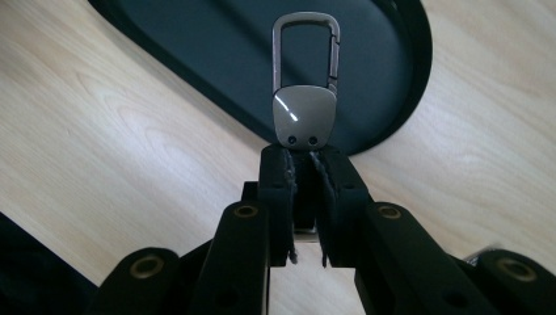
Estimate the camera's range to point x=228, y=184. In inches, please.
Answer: ~9.5 in.
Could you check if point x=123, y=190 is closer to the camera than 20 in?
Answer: Yes.
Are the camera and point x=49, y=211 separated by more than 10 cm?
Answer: Yes.
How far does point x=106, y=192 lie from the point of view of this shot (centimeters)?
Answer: ~24.5 cm.
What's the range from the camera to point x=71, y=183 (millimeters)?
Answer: ~246 mm.
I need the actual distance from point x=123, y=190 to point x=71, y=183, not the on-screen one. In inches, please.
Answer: ~1.9 in.
